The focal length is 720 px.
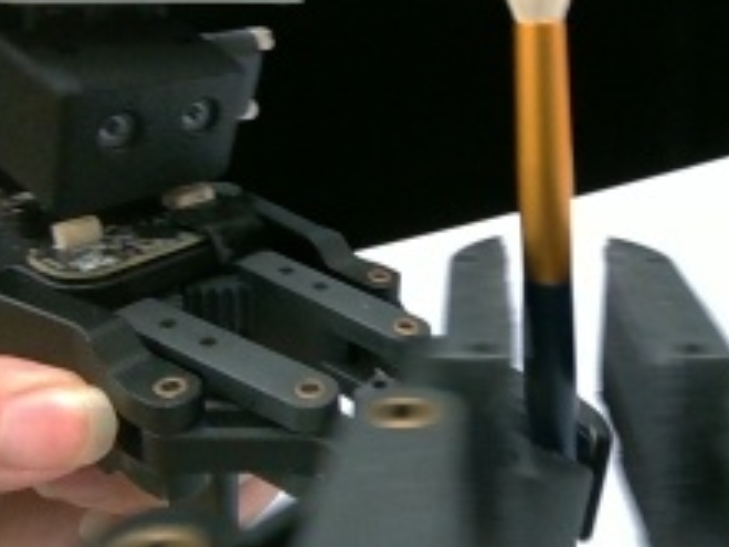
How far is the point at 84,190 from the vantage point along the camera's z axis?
0.537 ft

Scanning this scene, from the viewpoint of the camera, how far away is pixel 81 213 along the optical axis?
0.166m

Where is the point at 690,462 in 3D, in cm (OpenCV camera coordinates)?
(3.3, 2.0, 7.0)

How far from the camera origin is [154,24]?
0.570 ft

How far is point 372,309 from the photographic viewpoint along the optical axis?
0.156 meters

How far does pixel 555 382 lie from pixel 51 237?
122mm

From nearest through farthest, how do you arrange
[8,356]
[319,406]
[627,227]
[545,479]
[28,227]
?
1. [545,479]
2. [319,406]
3. [8,356]
4. [28,227]
5. [627,227]

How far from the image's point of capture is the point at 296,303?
16.1 cm

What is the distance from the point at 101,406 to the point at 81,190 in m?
0.052

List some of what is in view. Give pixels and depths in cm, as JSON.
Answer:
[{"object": "upright brush", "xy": [541, 174], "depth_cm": 7.9}]

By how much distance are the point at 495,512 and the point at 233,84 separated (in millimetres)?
125

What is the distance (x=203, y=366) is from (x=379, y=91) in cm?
72.5

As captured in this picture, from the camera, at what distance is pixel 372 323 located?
15.1cm

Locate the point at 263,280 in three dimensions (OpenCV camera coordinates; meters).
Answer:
(-0.021, 0.001, 0.166)

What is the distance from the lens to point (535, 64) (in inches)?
3.01

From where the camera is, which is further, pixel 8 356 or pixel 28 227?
pixel 28 227

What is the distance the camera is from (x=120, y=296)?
0.510 feet

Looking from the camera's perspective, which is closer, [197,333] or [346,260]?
[197,333]
